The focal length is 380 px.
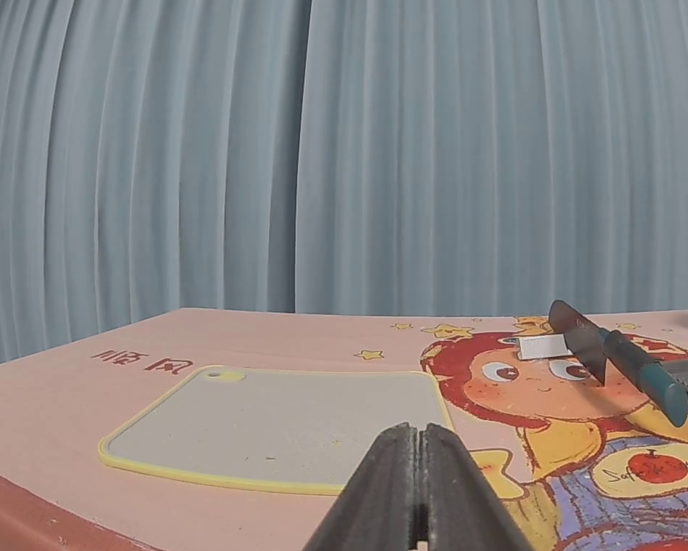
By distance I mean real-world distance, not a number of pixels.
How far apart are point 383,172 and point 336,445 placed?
1.025m

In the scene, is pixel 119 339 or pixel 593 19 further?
pixel 593 19

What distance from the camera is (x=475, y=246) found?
111.4 cm

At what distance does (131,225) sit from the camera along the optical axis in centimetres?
135.7

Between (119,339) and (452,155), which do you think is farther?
(452,155)

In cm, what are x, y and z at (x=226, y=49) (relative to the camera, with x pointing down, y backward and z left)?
(-79.7, -120.3, 44.7)

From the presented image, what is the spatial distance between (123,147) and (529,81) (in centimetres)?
151.3

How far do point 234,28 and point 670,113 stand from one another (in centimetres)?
158.8

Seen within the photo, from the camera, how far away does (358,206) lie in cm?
117.2

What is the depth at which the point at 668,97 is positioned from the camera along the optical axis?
91.4 centimetres

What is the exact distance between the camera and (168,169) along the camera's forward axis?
4.309ft

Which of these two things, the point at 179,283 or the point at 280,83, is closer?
the point at 280,83

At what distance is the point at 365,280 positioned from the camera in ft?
3.913

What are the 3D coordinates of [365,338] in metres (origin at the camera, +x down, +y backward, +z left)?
(0.092, -0.550, -0.030)

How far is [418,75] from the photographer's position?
3.593ft

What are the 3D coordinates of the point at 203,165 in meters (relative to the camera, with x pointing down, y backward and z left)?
(-0.376, -1.270, 0.500)

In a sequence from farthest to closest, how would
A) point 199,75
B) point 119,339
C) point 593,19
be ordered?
point 199,75 > point 593,19 > point 119,339

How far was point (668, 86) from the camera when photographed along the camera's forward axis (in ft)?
2.977

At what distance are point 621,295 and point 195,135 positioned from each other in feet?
5.142

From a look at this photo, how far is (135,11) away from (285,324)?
1561mm

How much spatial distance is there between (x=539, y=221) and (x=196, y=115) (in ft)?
4.034

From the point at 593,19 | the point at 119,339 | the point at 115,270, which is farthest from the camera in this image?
the point at 115,270

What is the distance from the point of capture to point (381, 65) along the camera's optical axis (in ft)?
3.680
